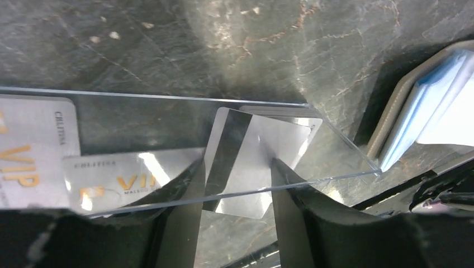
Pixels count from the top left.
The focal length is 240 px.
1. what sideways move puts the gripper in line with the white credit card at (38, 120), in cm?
Roughly 8.6 centimetres to the left.
